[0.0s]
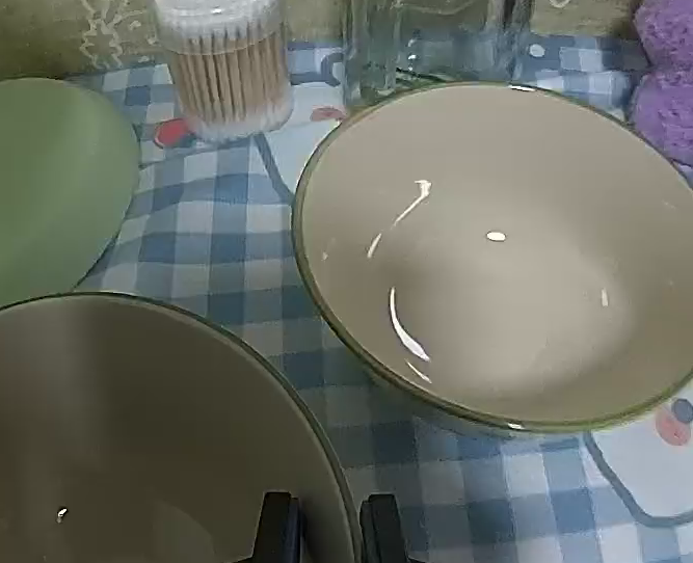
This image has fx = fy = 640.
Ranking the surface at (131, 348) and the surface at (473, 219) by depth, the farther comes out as the surface at (473, 219).
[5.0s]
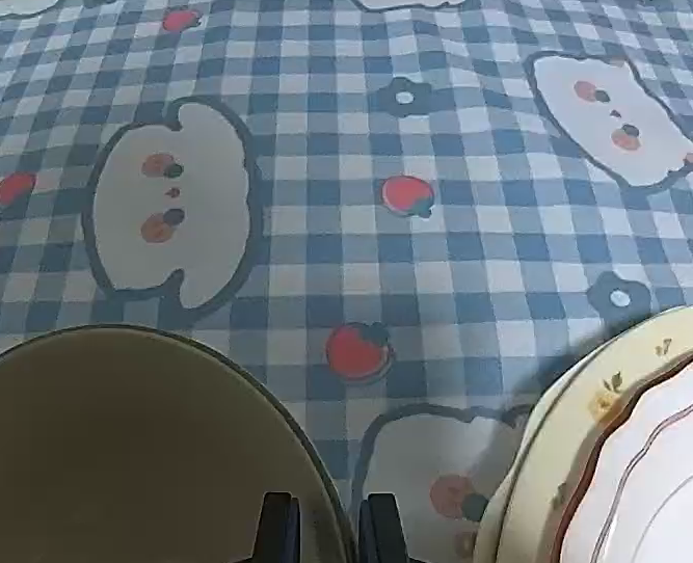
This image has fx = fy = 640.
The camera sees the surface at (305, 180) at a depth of 28.4 centimetres.
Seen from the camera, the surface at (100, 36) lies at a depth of 34.6 centimetres.
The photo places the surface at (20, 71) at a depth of 33.4 centimetres.
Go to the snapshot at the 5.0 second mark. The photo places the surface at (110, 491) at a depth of 14.0 centimetres.
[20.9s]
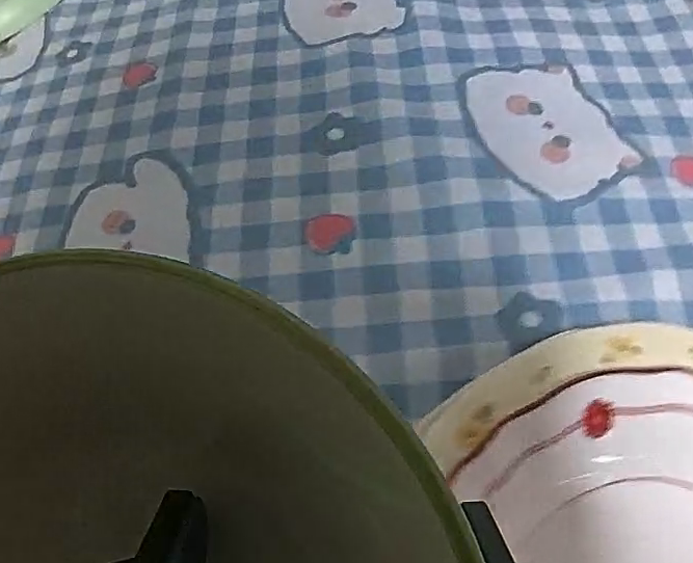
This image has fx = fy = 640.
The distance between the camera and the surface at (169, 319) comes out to 9.3 centimetres.
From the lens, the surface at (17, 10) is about 43.7 centimetres away.
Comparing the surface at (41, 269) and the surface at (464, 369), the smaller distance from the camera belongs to the surface at (41, 269).
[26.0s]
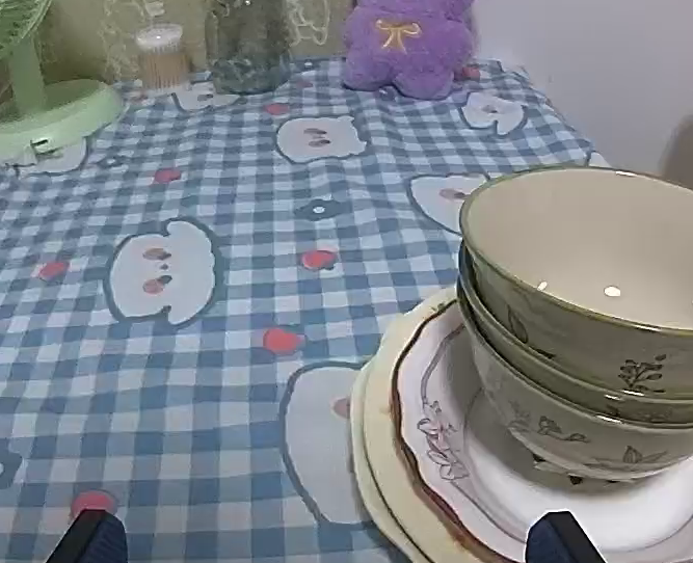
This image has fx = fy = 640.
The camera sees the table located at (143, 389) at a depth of 33.0 centimetres.
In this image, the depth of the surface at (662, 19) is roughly 73.7 centimetres.
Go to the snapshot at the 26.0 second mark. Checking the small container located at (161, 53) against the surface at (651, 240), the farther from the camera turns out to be the small container located at (161, 53).
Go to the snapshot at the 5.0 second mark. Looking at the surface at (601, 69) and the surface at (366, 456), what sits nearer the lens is the surface at (366, 456).
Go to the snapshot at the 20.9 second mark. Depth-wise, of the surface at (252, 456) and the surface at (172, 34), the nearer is the surface at (252, 456).
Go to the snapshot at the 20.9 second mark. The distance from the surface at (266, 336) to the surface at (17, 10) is 49.2 centimetres.
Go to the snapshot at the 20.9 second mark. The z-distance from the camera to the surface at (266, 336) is 8.3 centimetres.
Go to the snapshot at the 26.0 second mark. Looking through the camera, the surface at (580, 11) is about 73.1 centimetres away.
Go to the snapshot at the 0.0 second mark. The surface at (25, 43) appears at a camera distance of 31.5 centimetres.
